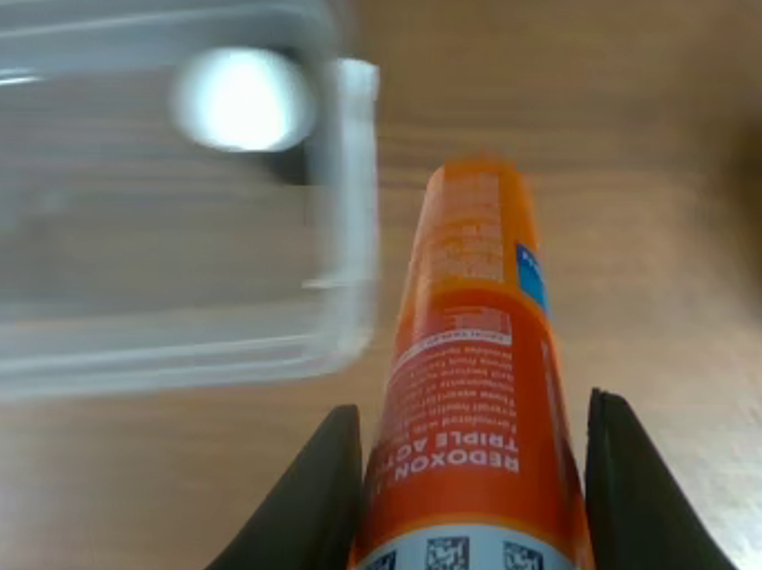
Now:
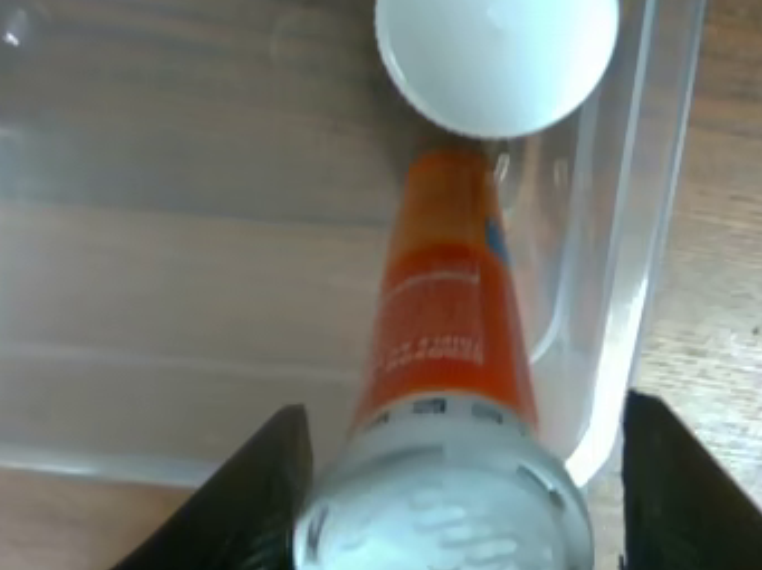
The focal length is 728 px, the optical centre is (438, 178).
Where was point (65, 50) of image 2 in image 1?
[84, 211]
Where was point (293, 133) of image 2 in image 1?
[226, 240]
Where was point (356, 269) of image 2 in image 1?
[276, 328]
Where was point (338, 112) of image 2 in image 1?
[252, 222]
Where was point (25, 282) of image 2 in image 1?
[56, 377]
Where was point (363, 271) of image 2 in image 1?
[281, 329]
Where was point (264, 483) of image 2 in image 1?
on the gripper
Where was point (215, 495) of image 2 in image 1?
on the gripper
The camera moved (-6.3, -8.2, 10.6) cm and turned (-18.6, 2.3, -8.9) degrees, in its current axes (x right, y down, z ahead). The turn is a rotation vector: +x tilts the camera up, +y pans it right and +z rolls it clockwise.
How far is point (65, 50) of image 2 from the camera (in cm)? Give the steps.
Same point in image 1: (84, 211)
Lens distortion: small
Corrected for the turn = (84, 211) rotated by (18.6, -2.3, 8.9) degrees = (45, -95)
Parallax in y = -95 - 50 = -145 px
Pixels from centre = -95 - 178 = -273 px
Depth = (focal length * move down - pixels from centre * move ahead) / parallax = (728 * (-8.2) - (-273) * 10.6) / (-145) = (-5969.6 - (-2893.8)) / (-145) = -3075.8 / (-145) = 21.2 cm
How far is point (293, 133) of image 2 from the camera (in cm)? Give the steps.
Same point in image 1: (226, 240)
Lens distortion: small
Corrected for the turn = (226, 240) rotated by (18.6, -2.3, 8.9) degrees = (198, -38)
Parallax in y = -38 - 133 = -171 px
Pixels from centre = -38 - 178 = -216 px
Depth = (focal length * move down - pixels from centre * move ahead) / parallax = (728 * (-8.2) - (-216) * 10.6) / (-171) = (-5969.6 - (-2289.6)) / (-171) = -3680 / (-171) = 21.5 cm
